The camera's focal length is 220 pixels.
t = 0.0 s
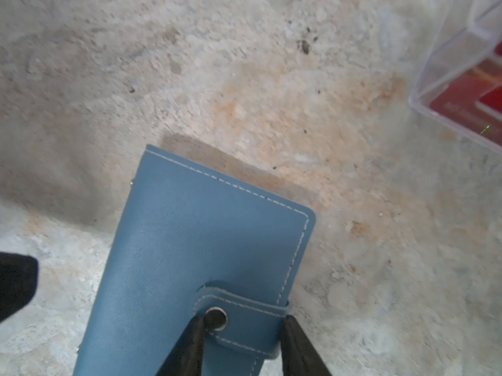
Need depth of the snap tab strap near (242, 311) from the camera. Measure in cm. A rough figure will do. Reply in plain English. 9 centimetres or so.
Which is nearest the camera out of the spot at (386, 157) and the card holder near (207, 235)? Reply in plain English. The nearer one is the card holder near (207, 235).
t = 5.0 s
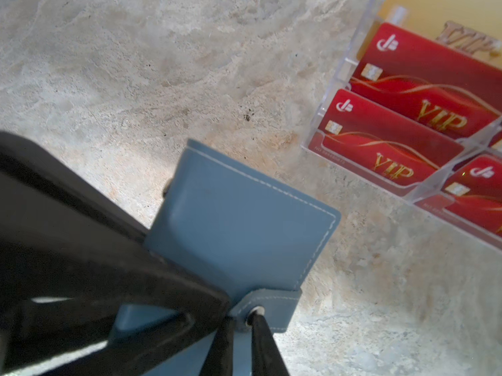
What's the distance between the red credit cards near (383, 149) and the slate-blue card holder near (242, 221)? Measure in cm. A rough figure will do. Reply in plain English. My estimate is 15 centimetres.
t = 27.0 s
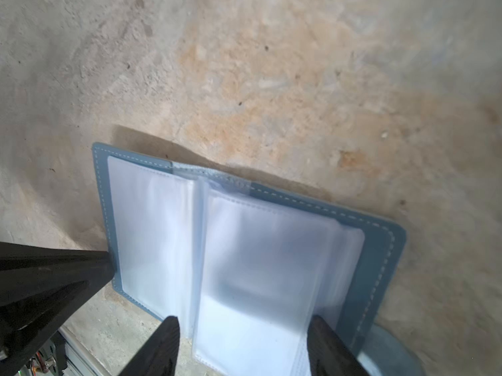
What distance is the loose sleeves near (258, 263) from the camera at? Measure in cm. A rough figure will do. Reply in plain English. It's roughly 10 centimetres from the lens.
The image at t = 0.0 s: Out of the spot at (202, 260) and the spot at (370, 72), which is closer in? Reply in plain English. The spot at (202, 260) sits closer.
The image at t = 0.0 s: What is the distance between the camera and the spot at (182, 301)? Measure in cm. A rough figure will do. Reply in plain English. It's 9 centimetres away.
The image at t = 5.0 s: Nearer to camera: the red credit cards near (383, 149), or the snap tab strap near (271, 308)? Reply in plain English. Pretty sure it's the snap tab strap.
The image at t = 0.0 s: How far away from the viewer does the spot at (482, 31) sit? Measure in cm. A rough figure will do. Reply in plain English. That's 10 centimetres.
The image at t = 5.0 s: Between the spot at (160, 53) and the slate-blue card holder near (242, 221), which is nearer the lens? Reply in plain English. The slate-blue card holder near (242, 221) is nearer.
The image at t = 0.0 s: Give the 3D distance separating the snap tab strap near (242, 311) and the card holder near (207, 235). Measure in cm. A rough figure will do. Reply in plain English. It's about 3 centimetres.
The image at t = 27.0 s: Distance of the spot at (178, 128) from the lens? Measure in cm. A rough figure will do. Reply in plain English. Its depth is about 12 centimetres.
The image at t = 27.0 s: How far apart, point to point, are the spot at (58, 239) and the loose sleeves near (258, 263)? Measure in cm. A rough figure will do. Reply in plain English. It's about 22 centimetres.
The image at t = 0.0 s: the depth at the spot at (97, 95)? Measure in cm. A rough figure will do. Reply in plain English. Its depth is about 10 centimetres.
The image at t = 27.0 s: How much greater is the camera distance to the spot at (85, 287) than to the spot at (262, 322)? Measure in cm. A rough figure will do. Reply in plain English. 4 centimetres behind.
